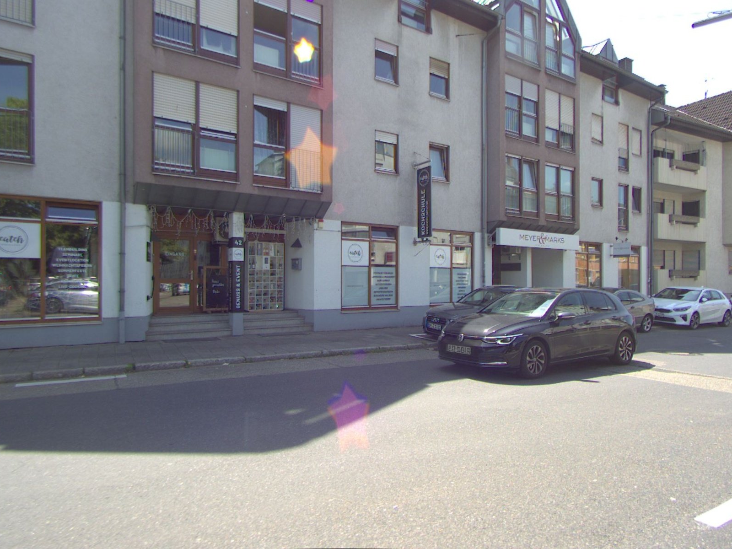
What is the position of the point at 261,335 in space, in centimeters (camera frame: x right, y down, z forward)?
(-256, 143, 1091)

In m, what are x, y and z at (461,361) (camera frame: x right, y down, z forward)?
(1.76, 1.55, 8.40)

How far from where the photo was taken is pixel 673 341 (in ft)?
38.2

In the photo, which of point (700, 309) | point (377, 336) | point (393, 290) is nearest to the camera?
point (377, 336)

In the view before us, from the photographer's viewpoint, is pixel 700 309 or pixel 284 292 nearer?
pixel 284 292

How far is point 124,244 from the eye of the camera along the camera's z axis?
1013cm

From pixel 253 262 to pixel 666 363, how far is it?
33.3ft

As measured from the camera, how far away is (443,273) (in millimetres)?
15995

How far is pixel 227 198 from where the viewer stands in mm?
11293

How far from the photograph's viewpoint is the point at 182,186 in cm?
1044

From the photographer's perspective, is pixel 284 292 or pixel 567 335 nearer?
pixel 567 335

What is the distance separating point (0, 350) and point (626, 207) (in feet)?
81.9

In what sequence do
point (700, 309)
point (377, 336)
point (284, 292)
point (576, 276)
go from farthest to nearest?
1. point (576, 276)
2. point (700, 309)
3. point (284, 292)
4. point (377, 336)

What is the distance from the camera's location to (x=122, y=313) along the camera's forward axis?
1011 centimetres

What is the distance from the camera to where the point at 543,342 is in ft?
24.8

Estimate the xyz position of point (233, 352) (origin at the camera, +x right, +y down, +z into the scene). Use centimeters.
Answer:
(-265, 149, 884)

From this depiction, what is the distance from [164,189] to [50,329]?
12.4 feet

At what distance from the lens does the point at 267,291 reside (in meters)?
13.1

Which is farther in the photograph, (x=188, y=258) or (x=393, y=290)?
(x=393, y=290)

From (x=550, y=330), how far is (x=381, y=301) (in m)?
7.13

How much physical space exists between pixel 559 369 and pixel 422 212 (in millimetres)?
7871

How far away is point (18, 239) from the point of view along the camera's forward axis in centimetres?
910

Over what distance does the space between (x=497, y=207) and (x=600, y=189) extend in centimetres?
807
